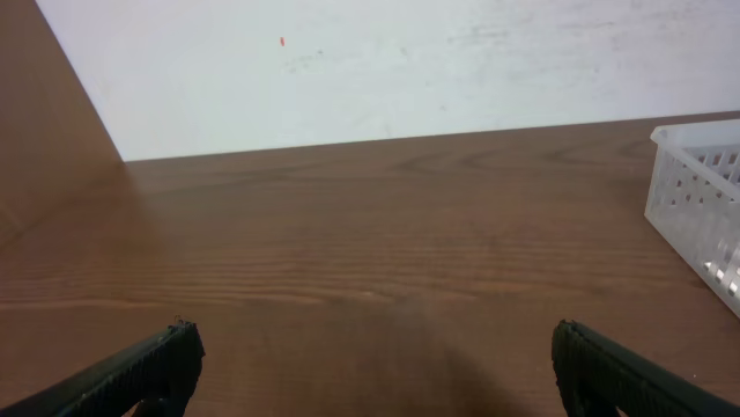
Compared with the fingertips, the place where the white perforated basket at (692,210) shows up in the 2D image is higher.
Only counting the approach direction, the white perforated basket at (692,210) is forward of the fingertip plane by 0.20m.
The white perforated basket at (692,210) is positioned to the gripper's right.
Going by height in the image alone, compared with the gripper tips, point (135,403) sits lower.
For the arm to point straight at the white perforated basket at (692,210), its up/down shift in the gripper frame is 0.06m down.
